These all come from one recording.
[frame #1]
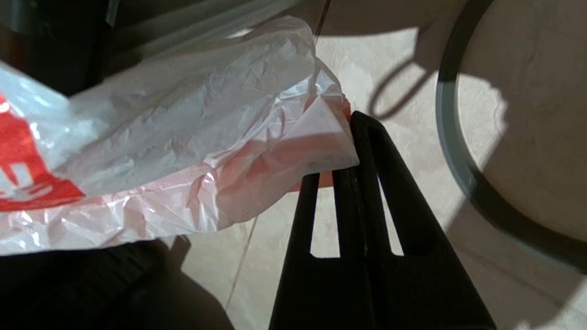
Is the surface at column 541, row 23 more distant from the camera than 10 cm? Yes
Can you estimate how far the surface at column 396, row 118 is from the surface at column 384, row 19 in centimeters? Approx. 7.8 cm
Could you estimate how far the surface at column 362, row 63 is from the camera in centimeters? Approx. 33.3 cm
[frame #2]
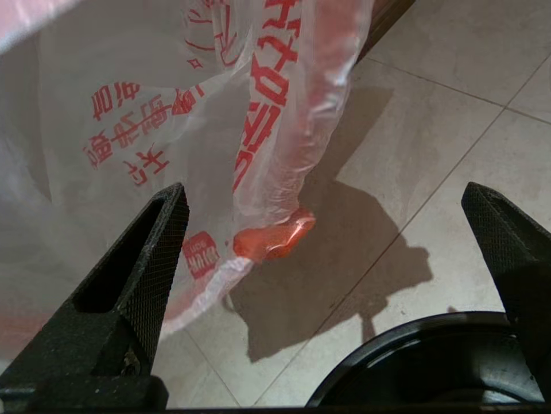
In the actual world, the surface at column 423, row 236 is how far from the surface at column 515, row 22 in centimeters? Approx. 47.7 cm
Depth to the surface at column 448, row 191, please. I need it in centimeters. Approx. 56.4 cm
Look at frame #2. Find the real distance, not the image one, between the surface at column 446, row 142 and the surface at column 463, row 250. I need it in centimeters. Approx. 20.0 cm
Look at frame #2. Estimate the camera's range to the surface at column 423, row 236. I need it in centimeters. Approx. 54.5 cm
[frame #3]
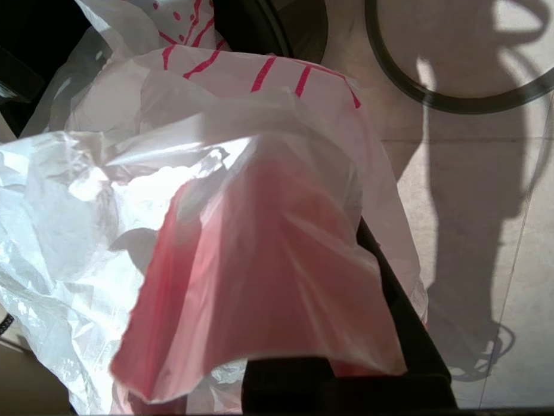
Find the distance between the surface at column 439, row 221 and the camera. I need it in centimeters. Approx. 58.0 cm
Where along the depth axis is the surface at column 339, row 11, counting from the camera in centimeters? Approx. 46.2 cm
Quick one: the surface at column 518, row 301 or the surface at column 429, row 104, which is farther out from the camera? The surface at column 518, row 301
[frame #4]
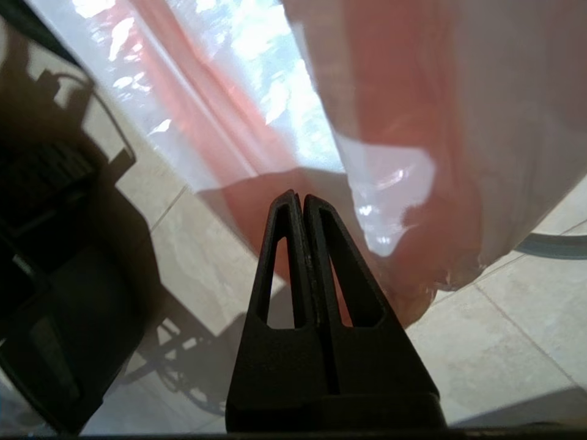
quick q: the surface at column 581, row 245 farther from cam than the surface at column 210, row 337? No
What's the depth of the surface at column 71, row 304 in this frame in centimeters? Approx. 41.6 cm
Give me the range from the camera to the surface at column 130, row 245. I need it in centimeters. Approx. 57.0 cm
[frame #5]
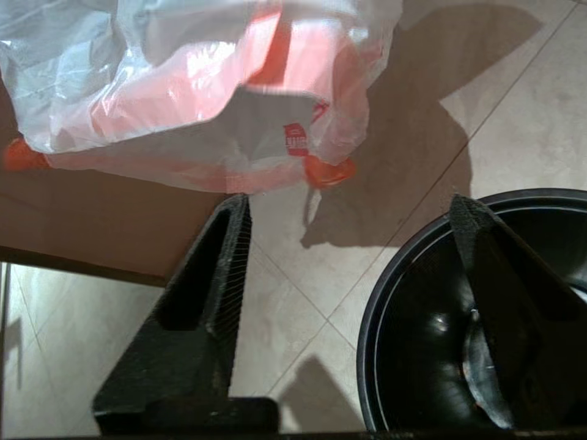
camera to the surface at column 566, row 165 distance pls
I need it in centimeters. Approx. 51.0 cm
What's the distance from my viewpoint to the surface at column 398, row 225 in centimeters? Approx. 60.4 cm
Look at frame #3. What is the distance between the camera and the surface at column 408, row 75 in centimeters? Approx. 47.8 cm
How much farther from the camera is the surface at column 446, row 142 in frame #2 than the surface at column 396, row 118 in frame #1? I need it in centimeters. 26.9 cm
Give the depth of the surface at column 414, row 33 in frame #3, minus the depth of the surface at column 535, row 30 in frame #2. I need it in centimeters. -19.7 cm
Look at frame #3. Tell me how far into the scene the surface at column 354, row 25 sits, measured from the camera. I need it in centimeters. Approx. 46.6 cm
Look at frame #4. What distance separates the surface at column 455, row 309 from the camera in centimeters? Approx. 46.3 cm
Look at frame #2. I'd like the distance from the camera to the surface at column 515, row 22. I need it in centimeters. Approx. 67.5 cm
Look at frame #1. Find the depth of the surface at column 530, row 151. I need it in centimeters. Approx. 29.9 cm
